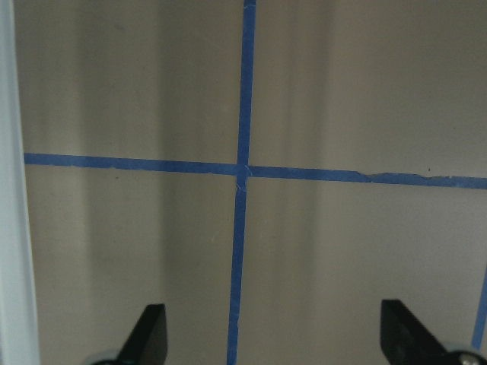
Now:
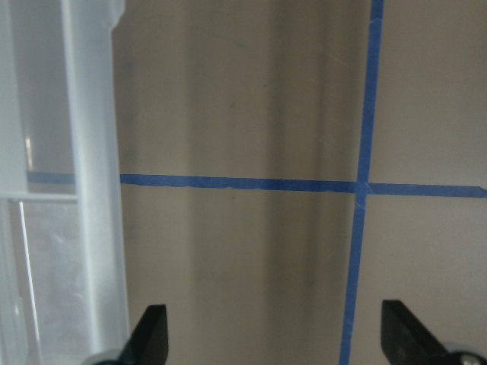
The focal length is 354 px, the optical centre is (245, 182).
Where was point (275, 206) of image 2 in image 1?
[159, 187]
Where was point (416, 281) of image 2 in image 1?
[300, 264]
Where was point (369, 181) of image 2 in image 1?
[249, 164]
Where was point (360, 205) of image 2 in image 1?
[241, 188]
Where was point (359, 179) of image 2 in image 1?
[239, 162]
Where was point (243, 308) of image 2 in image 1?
[132, 287]
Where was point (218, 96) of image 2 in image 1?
[99, 77]
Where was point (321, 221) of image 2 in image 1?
[205, 202]
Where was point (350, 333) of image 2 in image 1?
[238, 314]
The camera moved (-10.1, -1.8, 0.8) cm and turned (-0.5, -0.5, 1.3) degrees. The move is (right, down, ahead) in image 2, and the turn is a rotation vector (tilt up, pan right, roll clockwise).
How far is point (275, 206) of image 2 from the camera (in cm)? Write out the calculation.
In image 1: (159, 187)
Lens distortion: small
Corrected for the turn = (159, 187) rotated by (0.5, 0.5, -1.3) degrees = (162, 186)
Shift in x = 162 - 275 = -113 px
Pixels from centre = 162 - 245 = -83 px
Depth = (focal length * move right - pixels from centre * move ahead) / shift = (354 * (-10.1) - (-83) * 0.8) / (-113) = (-3575.4 - (-66.4)) / (-113) = -3509 / (-113) = 31.1 cm
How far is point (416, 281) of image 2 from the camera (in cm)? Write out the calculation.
In image 1: (300, 264)
Lens distortion: small
Corrected for the turn = (300, 264) rotated by (0.5, 0.5, -1.3) degrees = (305, 260)
Shift in x = 305 - 416 = -111 px
Pixels from centre = 305 - 245 = 60 px
Depth = (focal length * move right - pixels from centre * move ahead) / shift = (354 * (-10.1) - 60 * 0.8) / (-111) = (-3575.4 - 48) / (-111) = -3623.4 / (-111) = 32.6 cm
